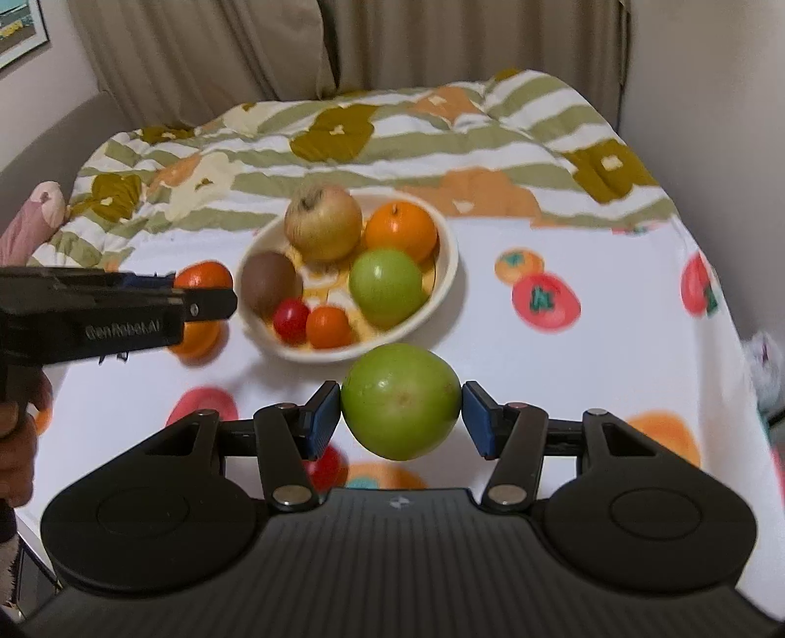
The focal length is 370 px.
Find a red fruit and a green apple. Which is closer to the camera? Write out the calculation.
Red fruit: at (290, 317), depth ≈ 27.5 cm
Green apple: at (399, 393), depth ≈ 12.4 cm
Compare the depths: 12.4 < 27.5
Closer to the camera: green apple
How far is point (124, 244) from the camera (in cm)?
80.8
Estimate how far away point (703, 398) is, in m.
0.198
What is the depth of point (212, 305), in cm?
16.0
